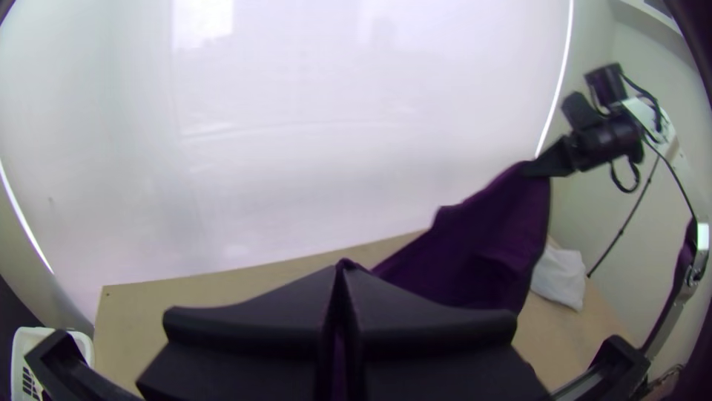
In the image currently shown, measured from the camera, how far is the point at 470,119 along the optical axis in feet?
2.032

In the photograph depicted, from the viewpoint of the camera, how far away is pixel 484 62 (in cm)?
52.0

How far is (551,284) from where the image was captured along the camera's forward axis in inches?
17.06

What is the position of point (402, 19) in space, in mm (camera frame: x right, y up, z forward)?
(129, 372, 404)

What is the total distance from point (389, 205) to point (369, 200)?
6.9 centimetres

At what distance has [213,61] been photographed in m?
0.346

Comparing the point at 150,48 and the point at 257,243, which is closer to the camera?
the point at 150,48

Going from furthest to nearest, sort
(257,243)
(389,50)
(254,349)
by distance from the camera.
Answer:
(257,243) → (389,50) → (254,349)

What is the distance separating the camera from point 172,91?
345mm

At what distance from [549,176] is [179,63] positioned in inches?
22.28

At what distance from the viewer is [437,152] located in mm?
648

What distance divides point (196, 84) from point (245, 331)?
0.454 metres

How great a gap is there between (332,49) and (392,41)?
12.9 centimetres

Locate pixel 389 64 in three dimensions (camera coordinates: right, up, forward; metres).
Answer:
(0.105, 0.285, 0.459)

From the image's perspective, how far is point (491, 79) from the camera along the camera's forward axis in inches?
21.99

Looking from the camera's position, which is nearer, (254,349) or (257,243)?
(254,349)

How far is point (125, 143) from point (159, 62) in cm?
16.8

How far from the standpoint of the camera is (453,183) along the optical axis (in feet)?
2.445

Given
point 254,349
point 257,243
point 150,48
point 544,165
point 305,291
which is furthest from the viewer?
point 257,243

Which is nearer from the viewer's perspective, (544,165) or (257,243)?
(544,165)

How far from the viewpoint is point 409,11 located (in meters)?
0.395

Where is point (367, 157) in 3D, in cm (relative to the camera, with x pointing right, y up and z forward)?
(6.7, 11.0, 57.7)

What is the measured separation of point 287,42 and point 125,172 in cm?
40.2
